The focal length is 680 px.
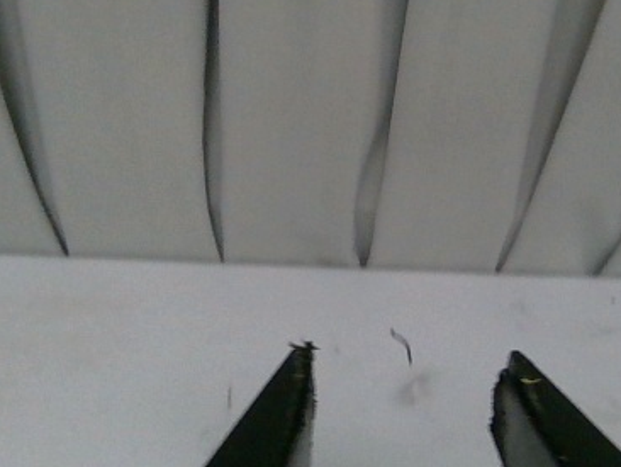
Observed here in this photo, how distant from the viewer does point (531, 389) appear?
8.7 cm

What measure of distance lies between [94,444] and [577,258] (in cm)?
38.2

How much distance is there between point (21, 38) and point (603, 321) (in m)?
0.456

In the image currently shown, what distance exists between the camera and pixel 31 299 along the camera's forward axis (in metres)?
0.507

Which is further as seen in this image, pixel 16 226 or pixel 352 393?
pixel 16 226

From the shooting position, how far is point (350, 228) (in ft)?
1.703

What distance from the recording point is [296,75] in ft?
1.395

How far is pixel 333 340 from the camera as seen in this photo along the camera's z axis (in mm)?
482

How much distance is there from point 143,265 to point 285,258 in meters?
0.113

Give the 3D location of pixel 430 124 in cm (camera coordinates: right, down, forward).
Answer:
(8.0, -7.2, 44.5)

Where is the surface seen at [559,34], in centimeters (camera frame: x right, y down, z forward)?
(15.5, -12.4, 41.1)

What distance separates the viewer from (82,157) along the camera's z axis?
472mm

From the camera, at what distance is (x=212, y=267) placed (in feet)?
1.793

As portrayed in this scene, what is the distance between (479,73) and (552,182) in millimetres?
111

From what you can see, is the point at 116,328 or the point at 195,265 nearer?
the point at 116,328

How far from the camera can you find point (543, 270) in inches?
21.62

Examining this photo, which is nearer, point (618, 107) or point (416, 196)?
point (618, 107)

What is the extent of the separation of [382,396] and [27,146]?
299mm

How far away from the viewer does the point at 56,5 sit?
15.64 inches

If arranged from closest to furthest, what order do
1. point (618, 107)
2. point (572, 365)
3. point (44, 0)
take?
point (44, 0), point (618, 107), point (572, 365)

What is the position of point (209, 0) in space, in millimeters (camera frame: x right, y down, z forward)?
(-61, -141, 405)

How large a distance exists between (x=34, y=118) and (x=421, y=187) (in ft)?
0.893

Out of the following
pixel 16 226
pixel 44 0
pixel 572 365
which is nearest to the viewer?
pixel 44 0
